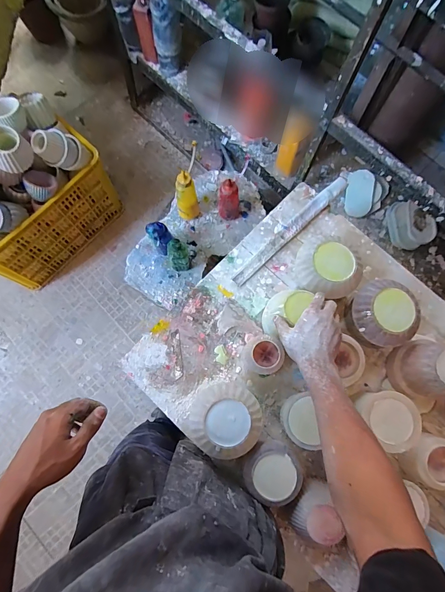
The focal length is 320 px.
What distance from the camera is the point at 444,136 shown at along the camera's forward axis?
4.866 feet

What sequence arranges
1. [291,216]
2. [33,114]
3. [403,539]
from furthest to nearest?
1. [33,114]
2. [291,216]
3. [403,539]

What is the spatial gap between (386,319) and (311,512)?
36.4 centimetres

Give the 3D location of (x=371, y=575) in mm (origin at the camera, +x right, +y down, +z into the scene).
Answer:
(135, 253, 269)

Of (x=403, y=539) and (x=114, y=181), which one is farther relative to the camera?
(x=114, y=181)

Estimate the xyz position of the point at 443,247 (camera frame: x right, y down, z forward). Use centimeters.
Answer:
(78.9, -16.8, 116.7)

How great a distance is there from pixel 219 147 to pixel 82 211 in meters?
0.729

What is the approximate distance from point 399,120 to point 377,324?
40.98 inches

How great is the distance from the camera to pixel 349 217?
1195 millimetres

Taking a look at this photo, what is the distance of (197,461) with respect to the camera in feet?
1.727

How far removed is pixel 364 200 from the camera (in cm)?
117.9

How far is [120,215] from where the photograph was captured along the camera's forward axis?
5.006 ft

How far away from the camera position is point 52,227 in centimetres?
124.3

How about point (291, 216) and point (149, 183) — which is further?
point (149, 183)

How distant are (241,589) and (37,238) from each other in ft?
4.300

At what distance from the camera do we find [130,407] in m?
1.317

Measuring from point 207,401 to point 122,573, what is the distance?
30.1cm

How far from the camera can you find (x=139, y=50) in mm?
1340

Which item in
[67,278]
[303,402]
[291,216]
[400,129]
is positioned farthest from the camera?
[67,278]

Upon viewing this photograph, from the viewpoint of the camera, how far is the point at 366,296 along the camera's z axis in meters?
0.600

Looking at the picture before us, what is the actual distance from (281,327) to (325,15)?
160.5 centimetres

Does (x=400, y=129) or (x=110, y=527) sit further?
(x=400, y=129)

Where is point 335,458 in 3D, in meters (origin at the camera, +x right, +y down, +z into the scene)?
(0.139, 0.201, 0.378)
